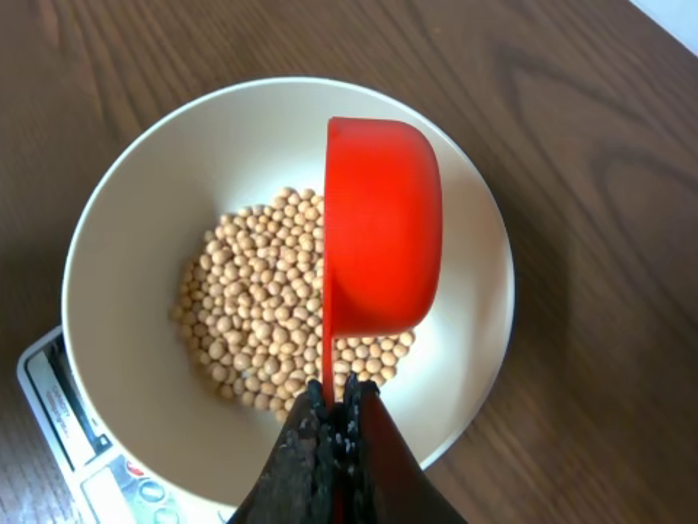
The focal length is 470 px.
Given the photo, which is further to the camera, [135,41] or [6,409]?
[135,41]

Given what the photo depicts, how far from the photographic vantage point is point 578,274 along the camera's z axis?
0.920ft

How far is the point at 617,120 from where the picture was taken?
1.022 ft

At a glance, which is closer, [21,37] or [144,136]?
[144,136]

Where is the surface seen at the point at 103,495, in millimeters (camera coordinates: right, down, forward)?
(-121, 116, 226)

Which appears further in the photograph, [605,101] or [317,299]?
[605,101]

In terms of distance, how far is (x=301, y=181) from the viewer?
0.794ft

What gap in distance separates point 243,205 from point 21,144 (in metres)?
0.18

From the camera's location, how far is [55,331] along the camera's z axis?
0.25 metres

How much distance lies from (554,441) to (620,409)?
0.132 ft

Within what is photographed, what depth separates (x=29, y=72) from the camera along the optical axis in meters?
0.32

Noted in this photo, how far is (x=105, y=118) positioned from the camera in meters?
0.31

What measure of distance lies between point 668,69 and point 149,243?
13.61 inches

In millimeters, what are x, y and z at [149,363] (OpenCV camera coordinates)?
(-86, 43, 198)

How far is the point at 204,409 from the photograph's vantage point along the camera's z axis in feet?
0.67

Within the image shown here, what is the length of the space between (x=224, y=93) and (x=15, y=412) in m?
0.21

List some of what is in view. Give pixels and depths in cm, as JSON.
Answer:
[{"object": "glossy white bowl", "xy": [127, 277], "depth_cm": 20.0}, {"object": "smooth red plastic scoop", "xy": [380, 235], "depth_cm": 11.1}]

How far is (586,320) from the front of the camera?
0.893 feet
